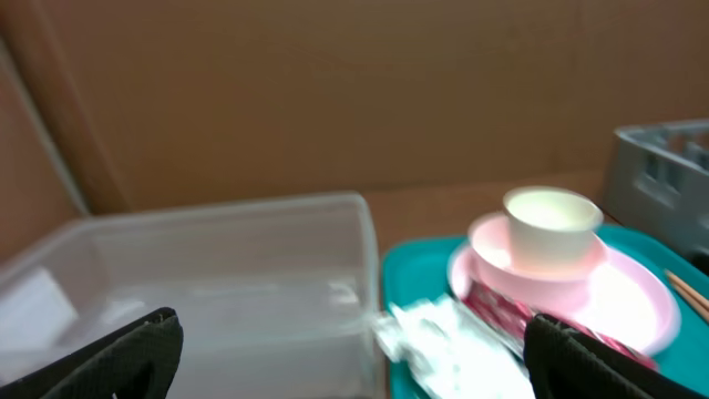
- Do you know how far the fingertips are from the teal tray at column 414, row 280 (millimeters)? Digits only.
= 310
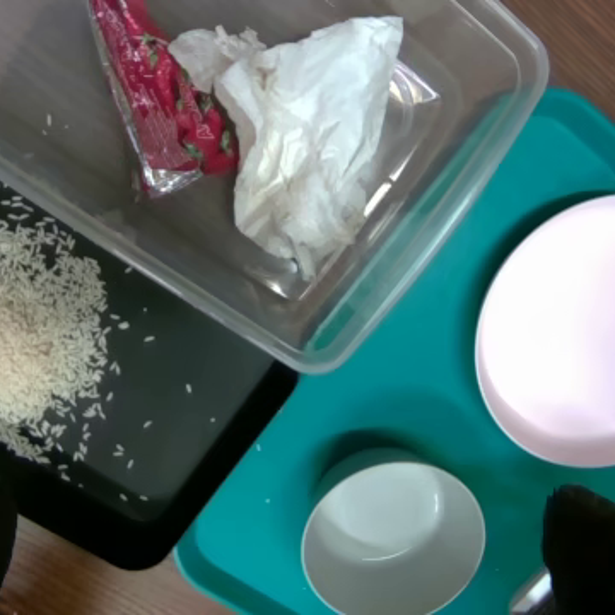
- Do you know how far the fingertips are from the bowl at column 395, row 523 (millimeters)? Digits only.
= 344
